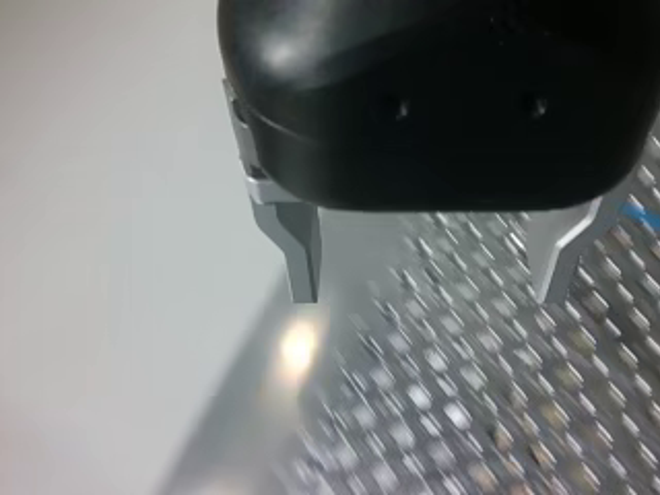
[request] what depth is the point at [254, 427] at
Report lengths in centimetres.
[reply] 30.4 centimetres.
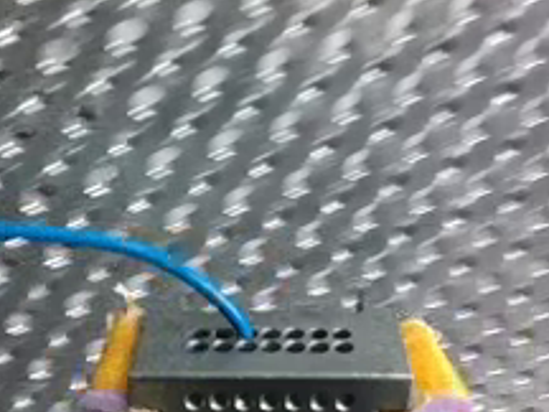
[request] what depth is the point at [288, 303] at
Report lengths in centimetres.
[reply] 26.9 centimetres.
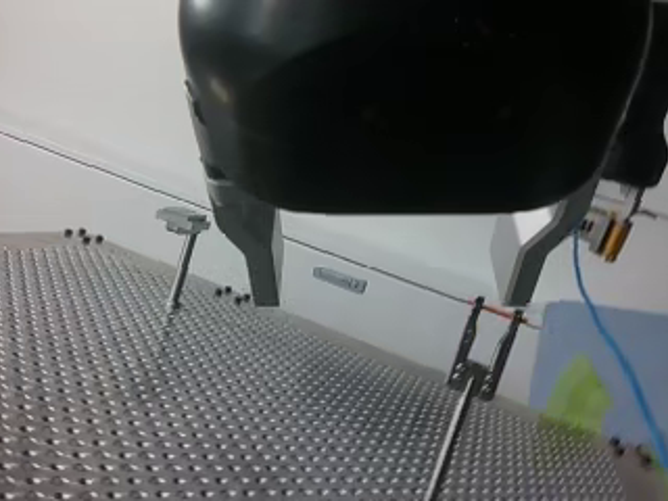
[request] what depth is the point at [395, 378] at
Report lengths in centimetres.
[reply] 73.3 centimetres.
